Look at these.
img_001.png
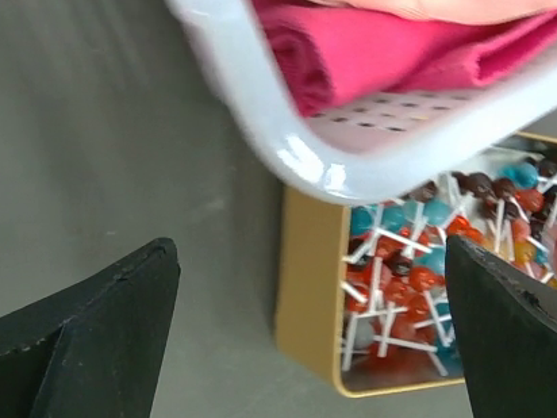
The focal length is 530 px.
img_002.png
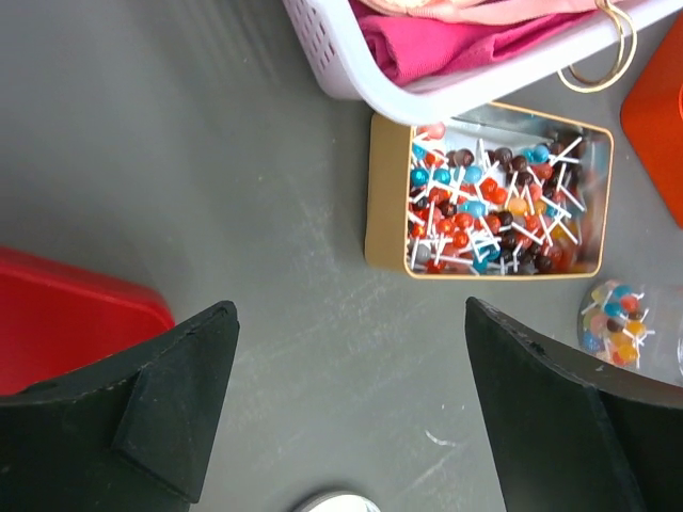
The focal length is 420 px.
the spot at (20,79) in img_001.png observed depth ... 0.196 m
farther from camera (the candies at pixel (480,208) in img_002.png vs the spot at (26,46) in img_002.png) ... the candies at pixel (480,208) in img_002.png
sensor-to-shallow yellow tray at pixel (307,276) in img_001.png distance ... 0.229 m
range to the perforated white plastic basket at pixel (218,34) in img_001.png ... 0.122 m
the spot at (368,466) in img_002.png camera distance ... 0.304 m
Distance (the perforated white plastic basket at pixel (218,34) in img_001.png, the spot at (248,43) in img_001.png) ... 0.008 m
